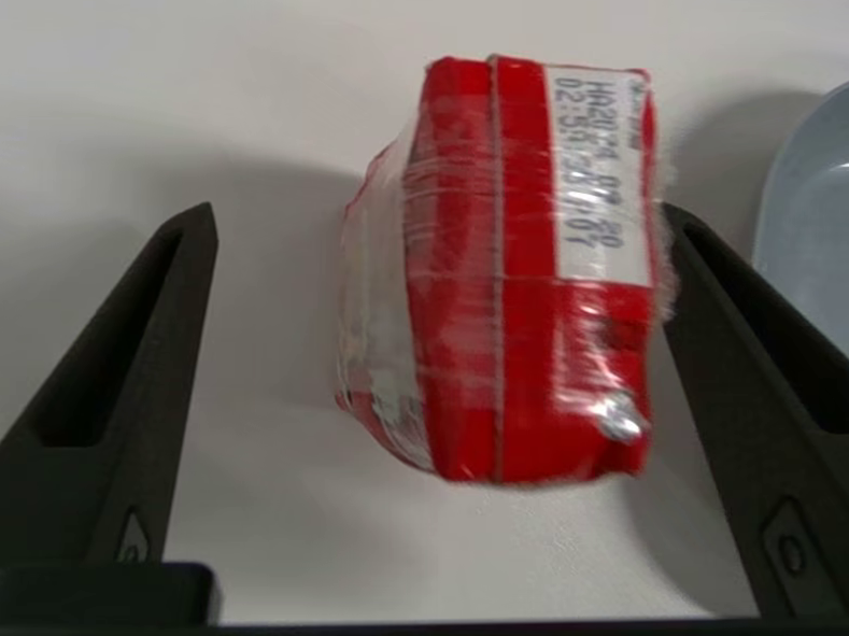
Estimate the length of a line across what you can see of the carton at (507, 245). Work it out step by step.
True size ≈ 5.5 cm
Edges: (495, 484), (518, 58)
Size in the image = √((518 − 495)² + (484 − 58)²) = 427 px
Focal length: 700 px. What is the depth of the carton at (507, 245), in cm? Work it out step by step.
Depth = focal length × true size ÷ size in the image = 700 × 5.5 ÷ 427 = 9.0 cm
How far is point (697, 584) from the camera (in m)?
0.162
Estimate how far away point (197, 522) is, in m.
0.155
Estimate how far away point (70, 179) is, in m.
0.164
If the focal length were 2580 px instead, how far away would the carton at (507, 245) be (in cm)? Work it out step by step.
Depth = focal length × true size ÷ size in the image = 2580 × 5.5 ÷ 427 = 33.2 cm
